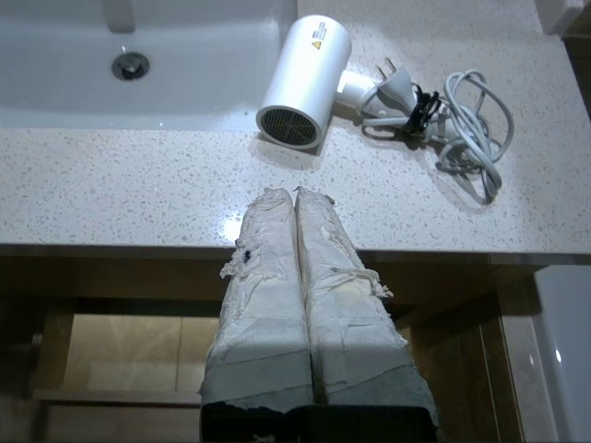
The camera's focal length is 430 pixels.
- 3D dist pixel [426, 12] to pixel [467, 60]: 3.4in
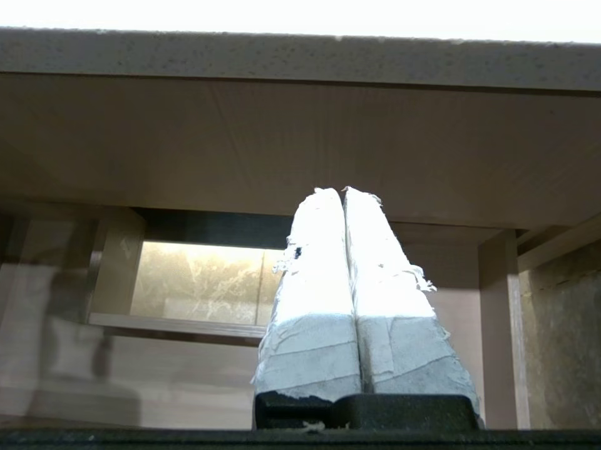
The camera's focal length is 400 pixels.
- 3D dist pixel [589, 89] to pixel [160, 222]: 28.4in
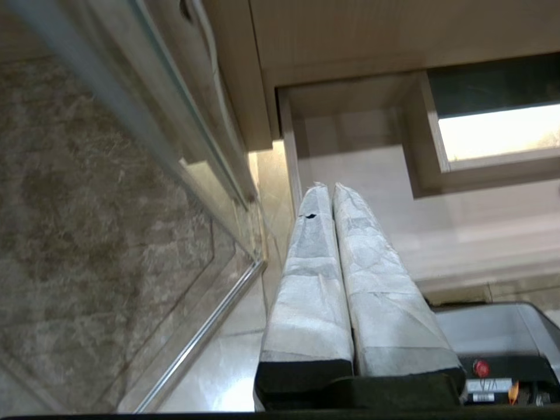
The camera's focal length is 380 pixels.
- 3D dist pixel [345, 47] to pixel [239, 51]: 5.8in
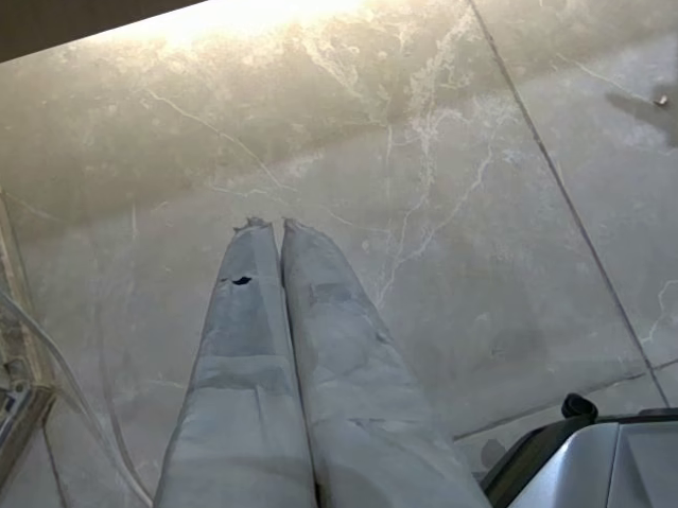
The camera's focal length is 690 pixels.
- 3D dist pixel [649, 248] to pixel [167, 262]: 18.9in
